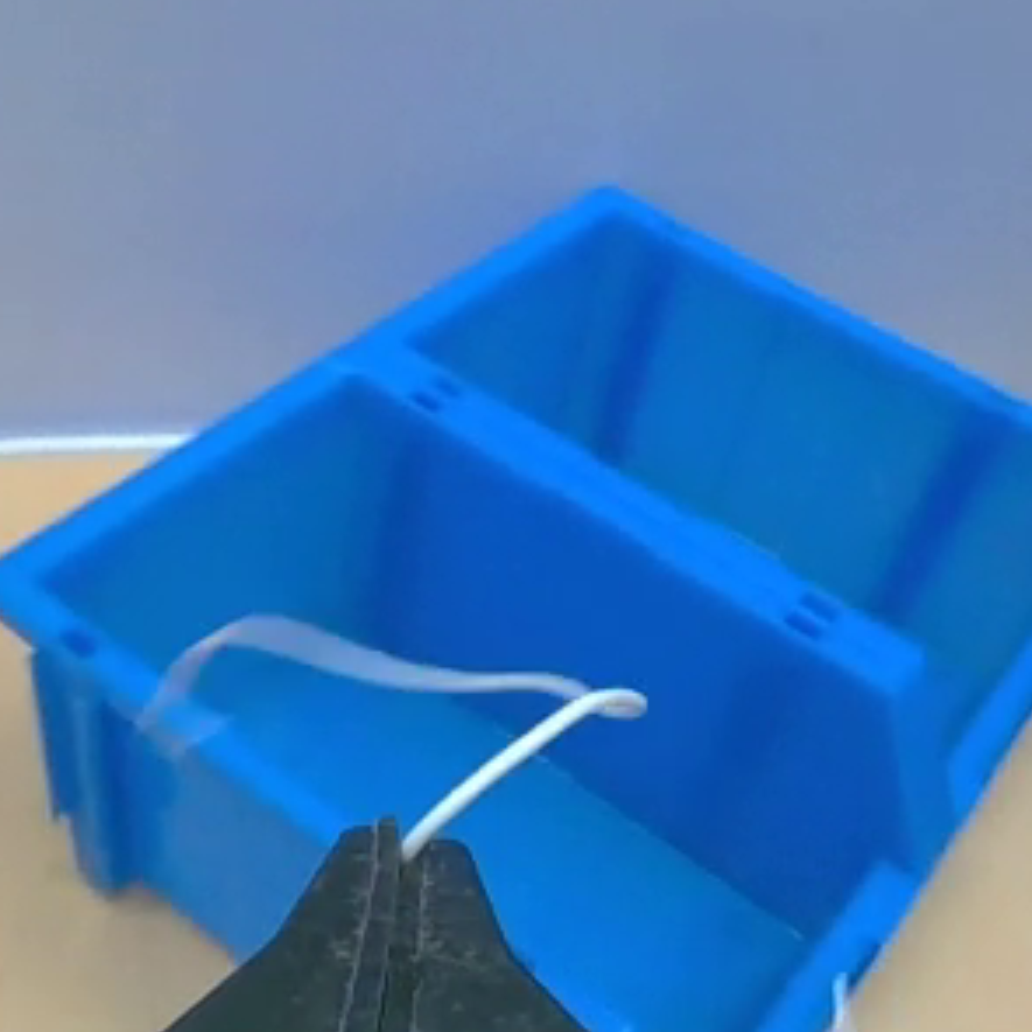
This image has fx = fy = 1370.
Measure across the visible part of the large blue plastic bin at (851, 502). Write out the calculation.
Real size ~ 24.9 cm
Edge pixels: (184, 448), (945, 841)
Apparent size = sqrt((945 - 184)**2 + (841 - 448)**2) = 856 px
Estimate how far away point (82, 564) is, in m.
0.364
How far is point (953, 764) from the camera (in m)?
0.431
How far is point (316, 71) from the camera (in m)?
0.464
